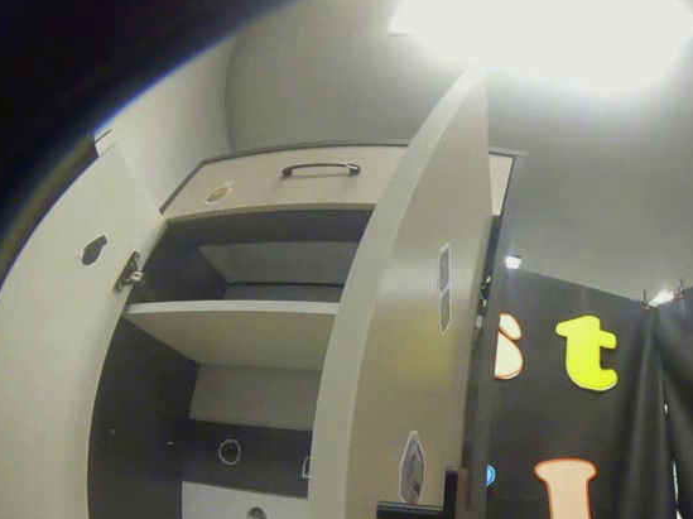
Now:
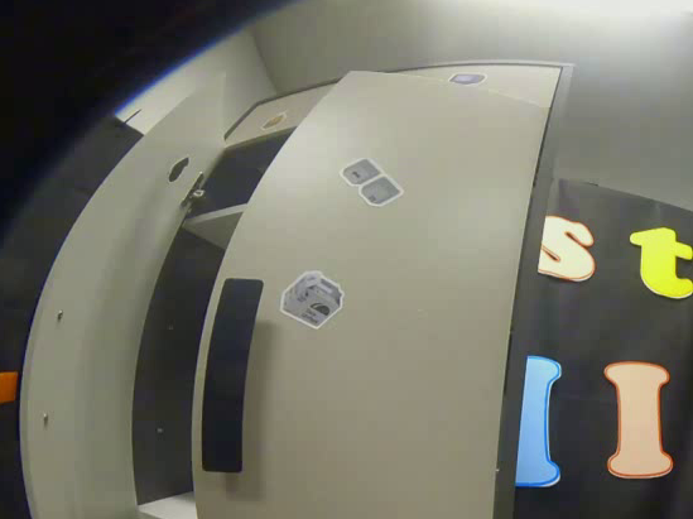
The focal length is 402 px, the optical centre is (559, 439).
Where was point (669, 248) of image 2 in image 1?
[593, 337]
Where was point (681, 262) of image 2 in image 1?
[604, 351]
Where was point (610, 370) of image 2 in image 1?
[540, 468]
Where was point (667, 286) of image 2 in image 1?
[591, 377]
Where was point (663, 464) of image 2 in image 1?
out of view
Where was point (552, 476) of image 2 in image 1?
out of view
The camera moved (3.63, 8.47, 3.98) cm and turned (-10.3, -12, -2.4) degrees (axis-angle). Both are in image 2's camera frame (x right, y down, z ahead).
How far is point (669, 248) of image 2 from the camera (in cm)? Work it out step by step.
Match in image 1: (593, 337)
Lens distortion: too large to triangulate
Estimated depth ≈ 98.9 cm
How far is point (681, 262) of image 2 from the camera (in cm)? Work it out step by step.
Match in image 1: (604, 351)
Lens distortion: too large to triangulate
Estimated depth ≈ 99.8 cm
